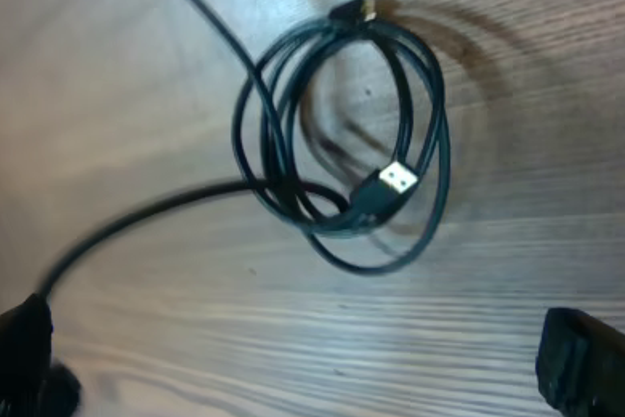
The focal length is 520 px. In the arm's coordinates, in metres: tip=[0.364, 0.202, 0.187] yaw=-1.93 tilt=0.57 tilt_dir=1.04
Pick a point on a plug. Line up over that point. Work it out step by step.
Plug: pixel (391, 182)
Going straight down, the gripper lands at: (523, 102)
Offset right in the picture ≈ -0.064 m
Offset up in the picture ≈ -0.055 m
Picture right, in the arm's axes = (cos(yaw), sin(yaw)) = (cos(-1.93), sin(-1.93)) = (-0.352, -0.936)
Picture up, in the arm's axes = (-sin(yaw), cos(yaw)) = (0.936, -0.352)
Move = offset right × picture right + offset up × picture up = -0.064 × (-0.352, -0.936) + (-0.055) × (0.936, -0.352) = (-0.029, 0.079) m
Goal = tip + move = (0.364, 0.202) + (-0.029, 0.079) = (0.335, 0.281) m
Distance to move = √((-0.029)² + 0.079²) = 0.084 m
Lined up before moving (within 0.02 m)? 0.084 ≥ 0.02, so no
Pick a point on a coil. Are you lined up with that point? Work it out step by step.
Coil: pixel (348, 143)
Going straight down, the gripper lands at: (523, 102)
Offset right in the picture ≈ -0.096 m
Offset up in the picture ≈ -0.040 m
Picture right, in the arm's axes = (cos(yaw), sin(yaw)) = (cos(-1.93), sin(-1.93)) = (-0.352, -0.936)
Picture up, in the arm's axes = (-sin(yaw), cos(yaw)) = (0.936, -0.352)
Move = offset right × picture right + offset up × picture up = -0.096 × (-0.352, -0.936) + (-0.040) × (0.936, -0.352) = (-0.004, 0.104) m
Goal = tip + move = (0.364, 0.202) + (-0.004, 0.104) = (0.360, 0.306) m
Distance to move = √((-0.004)² + 0.104²) = 0.104 m
Lined up (within 0.02 m)? 0.104 ≥ 0.02, so no
